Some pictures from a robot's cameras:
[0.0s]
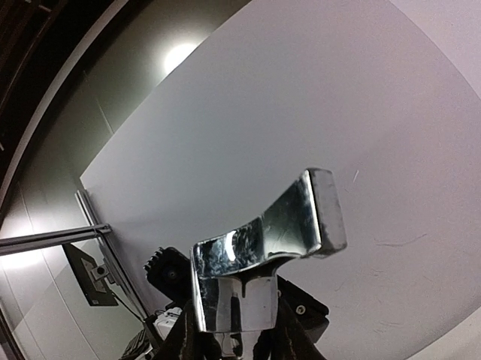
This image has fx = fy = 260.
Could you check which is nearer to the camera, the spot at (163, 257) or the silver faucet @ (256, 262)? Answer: The silver faucet @ (256, 262)
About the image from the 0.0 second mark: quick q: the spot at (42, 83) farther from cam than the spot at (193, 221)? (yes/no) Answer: Yes
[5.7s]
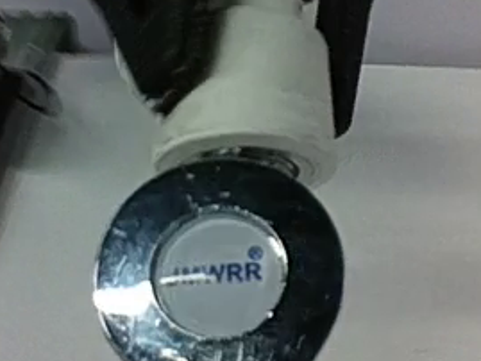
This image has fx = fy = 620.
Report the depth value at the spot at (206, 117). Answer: About 10.8 centimeters
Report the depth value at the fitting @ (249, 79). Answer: About 11.0 centimeters
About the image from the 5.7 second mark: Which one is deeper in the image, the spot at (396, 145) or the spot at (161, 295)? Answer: The spot at (396, 145)
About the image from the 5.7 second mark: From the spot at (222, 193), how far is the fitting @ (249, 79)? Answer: About 3.9 centimeters
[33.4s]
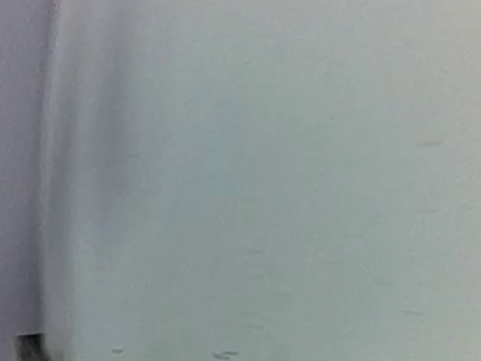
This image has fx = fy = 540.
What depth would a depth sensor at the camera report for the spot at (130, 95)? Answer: About 44.9 centimeters
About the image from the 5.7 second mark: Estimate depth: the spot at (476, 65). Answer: About 66.9 centimeters
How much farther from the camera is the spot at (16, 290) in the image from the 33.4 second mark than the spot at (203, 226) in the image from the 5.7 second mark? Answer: 66.7 centimeters
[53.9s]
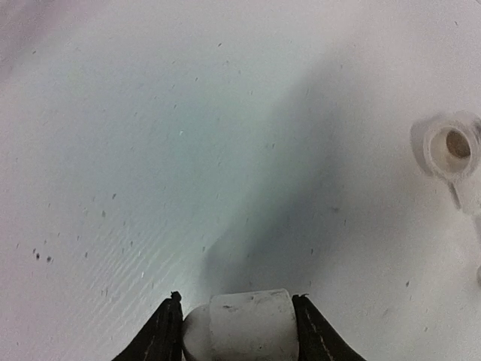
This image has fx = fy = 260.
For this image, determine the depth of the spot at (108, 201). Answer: About 13.8 centimeters
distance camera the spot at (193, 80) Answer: About 15.1 centimeters
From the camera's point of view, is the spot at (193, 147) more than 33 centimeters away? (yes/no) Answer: No
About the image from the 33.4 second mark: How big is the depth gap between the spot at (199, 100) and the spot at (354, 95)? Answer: About 11.7 centimeters
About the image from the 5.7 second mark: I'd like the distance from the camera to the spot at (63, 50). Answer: About 65.3 centimeters
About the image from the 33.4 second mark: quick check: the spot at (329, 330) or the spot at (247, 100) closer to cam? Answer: The spot at (329, 330)
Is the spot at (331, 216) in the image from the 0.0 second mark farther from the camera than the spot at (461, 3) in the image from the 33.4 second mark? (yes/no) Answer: No
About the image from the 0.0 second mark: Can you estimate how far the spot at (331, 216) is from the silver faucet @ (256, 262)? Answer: About 2.5 centimeters
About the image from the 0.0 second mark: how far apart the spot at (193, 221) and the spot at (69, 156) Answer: About 116.4 centimeters
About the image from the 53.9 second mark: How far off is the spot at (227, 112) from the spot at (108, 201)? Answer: About 8.6 centimeters
